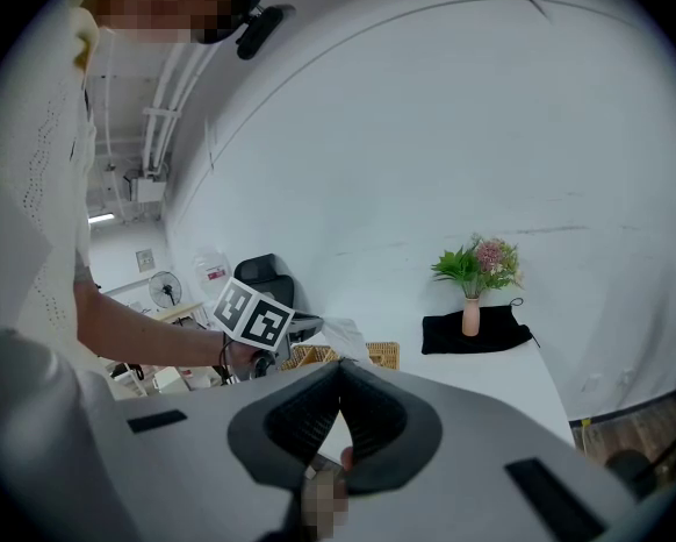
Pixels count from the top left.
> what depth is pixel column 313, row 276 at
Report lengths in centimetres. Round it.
94
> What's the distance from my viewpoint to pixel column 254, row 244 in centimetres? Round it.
118
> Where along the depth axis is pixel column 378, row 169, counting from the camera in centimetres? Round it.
61
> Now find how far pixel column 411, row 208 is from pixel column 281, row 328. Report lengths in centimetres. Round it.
58
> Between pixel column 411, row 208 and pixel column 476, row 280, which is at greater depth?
pixel column 411, row 208
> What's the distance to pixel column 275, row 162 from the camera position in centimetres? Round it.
89
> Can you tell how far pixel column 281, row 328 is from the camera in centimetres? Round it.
22
